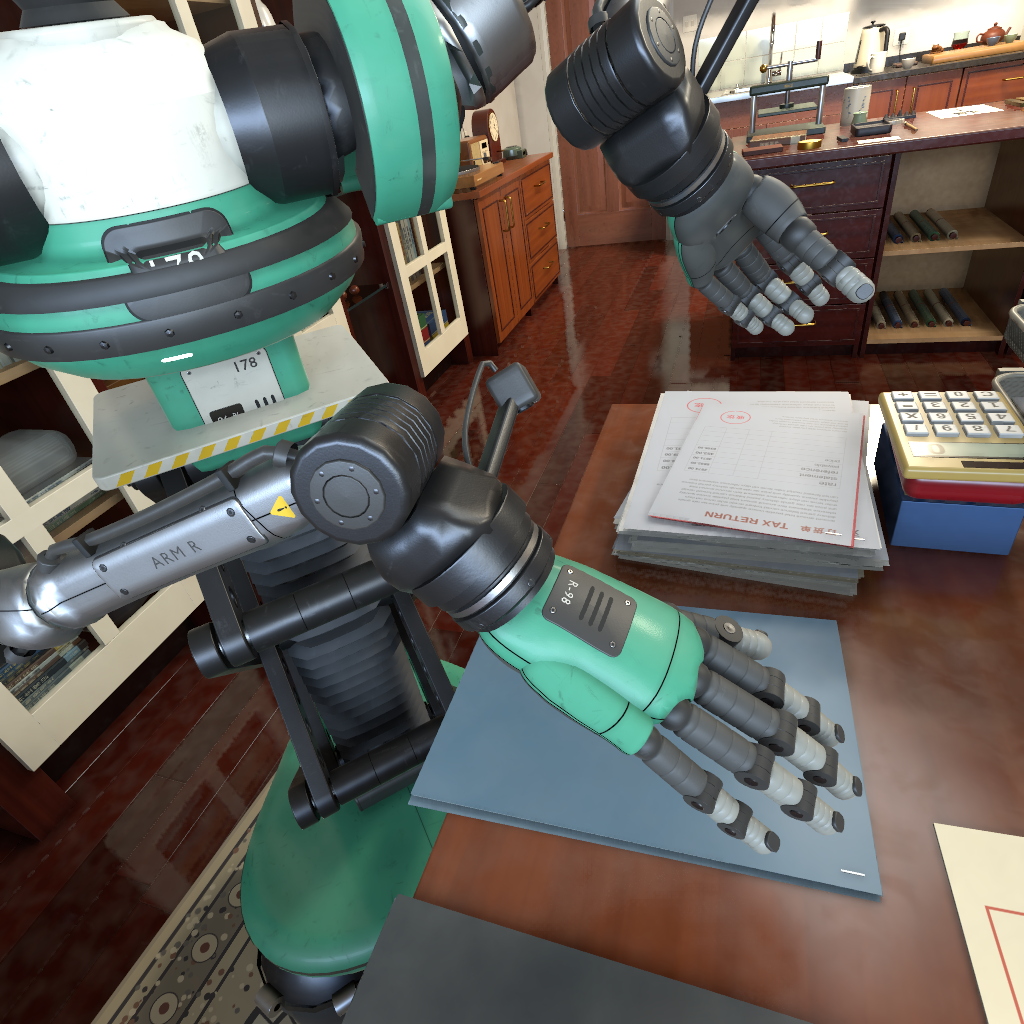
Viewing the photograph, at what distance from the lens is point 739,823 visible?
0.273 metres

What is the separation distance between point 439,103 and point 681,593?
45.5cm

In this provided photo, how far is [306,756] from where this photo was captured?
755mm

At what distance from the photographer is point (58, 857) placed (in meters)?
1.253

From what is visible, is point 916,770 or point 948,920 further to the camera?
point 916,770

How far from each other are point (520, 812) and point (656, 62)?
45.6cm

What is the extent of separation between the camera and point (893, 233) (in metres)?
2.417

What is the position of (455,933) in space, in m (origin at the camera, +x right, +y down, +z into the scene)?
(-0.033, 0.247, 0.361)

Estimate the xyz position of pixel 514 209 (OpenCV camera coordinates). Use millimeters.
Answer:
(13, -1602, 3254)

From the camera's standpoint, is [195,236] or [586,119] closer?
[586,119]

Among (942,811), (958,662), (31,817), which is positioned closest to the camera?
(942,811)

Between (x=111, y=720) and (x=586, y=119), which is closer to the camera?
(x=586, y=119)

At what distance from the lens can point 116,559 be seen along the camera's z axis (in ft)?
0.964

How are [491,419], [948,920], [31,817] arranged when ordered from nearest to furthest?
[948,920]
[31,817]
[491,419]

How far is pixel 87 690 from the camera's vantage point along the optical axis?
1338mm

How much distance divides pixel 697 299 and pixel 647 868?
3.563m

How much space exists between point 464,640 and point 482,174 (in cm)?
229.3

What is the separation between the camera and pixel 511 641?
0.272 m

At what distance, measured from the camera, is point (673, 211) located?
40.1 centimetres

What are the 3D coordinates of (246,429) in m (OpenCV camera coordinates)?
(-0.256, -0.080, 0.592)

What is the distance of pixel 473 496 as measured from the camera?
26.6 centimetres

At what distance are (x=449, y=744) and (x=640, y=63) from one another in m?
0.453

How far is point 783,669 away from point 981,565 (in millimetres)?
225
